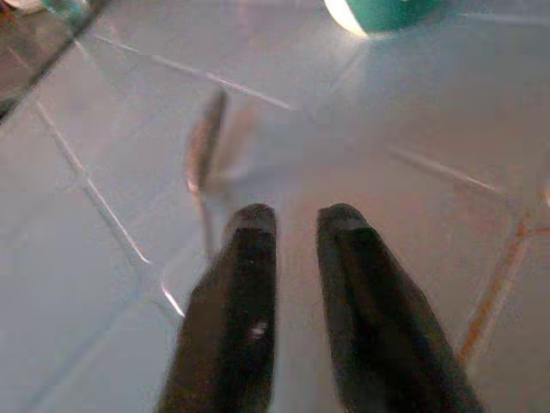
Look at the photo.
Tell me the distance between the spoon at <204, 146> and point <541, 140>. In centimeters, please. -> Approx. 14.1 centimeters
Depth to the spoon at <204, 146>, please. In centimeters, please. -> Approx. 18.0 centimeters
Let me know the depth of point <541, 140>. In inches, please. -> Approx. 4.6 inches
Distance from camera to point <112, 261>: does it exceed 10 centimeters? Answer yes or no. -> Yes
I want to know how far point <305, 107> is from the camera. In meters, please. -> Approx. 0.174 meters
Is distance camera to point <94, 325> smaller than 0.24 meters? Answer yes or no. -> Yes
